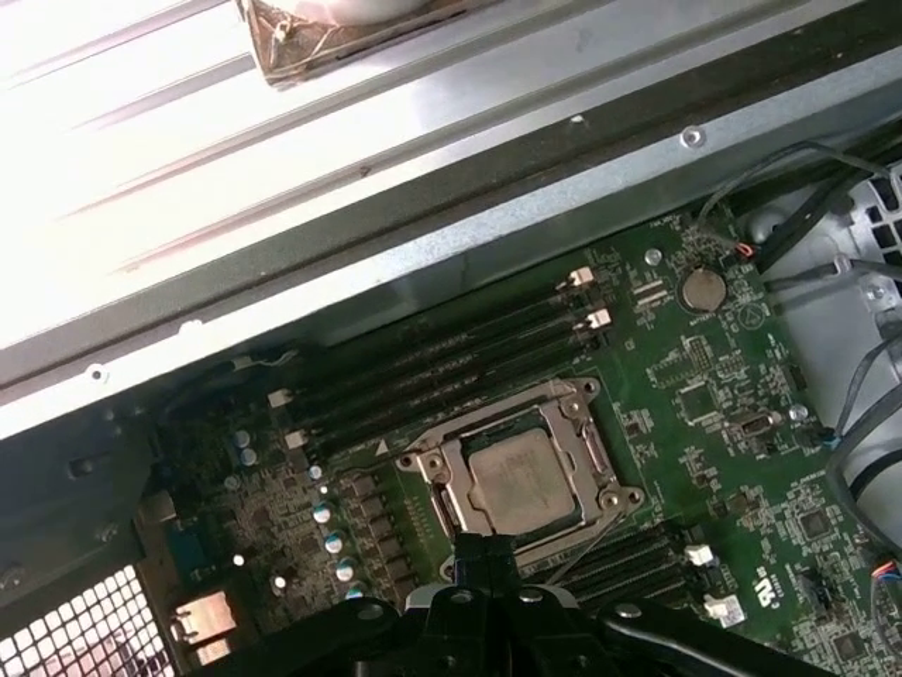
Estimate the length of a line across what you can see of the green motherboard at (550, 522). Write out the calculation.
Real size ≈ 28.1 cm
Opposite edges: (257, 625), (820, 429)
Size in the image = sqrt((820 - 257)^2 + (625 - 429)^2) = 596 px
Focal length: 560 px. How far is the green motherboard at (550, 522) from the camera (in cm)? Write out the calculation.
Depth = focal length * real size / size in the image = 560 * 28.1 / 596 = 26.4 cm
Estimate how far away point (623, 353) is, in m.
0.27
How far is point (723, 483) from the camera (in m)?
0.26
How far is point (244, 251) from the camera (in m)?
0.12
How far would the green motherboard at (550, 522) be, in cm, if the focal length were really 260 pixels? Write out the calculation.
Depth = focal length * real size / size in the image = 260 * 28.1 / 596 = 12.3 cm
